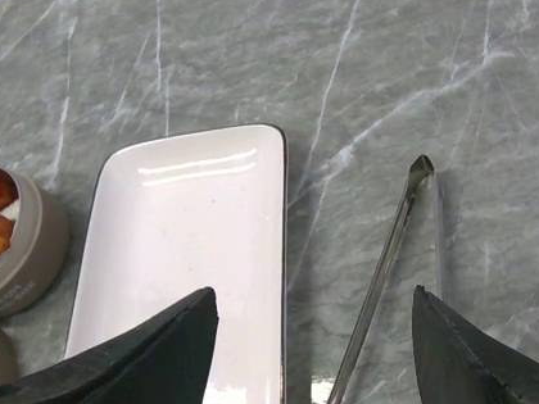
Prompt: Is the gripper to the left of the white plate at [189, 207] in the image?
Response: no

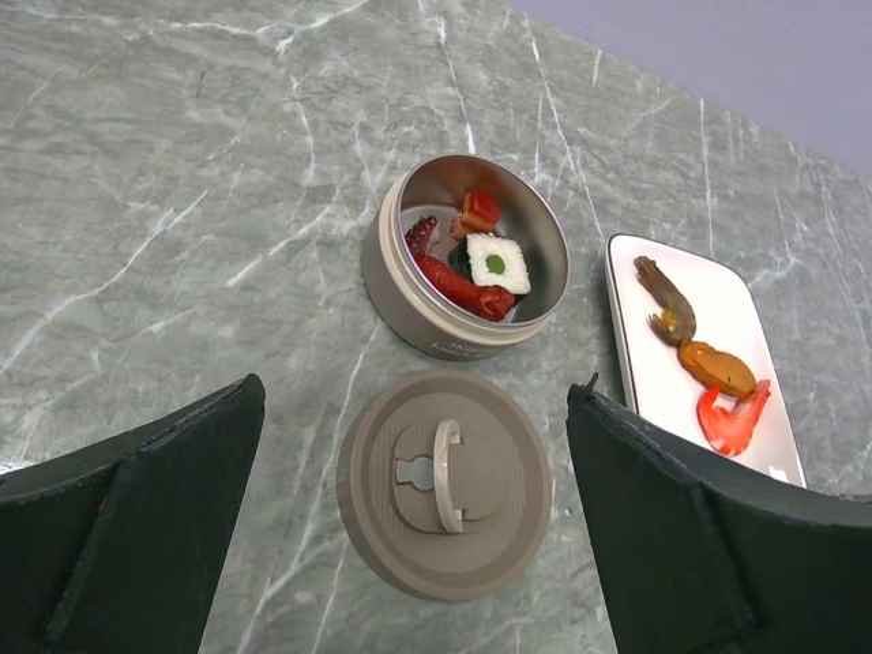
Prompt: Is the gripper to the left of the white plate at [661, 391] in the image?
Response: yes

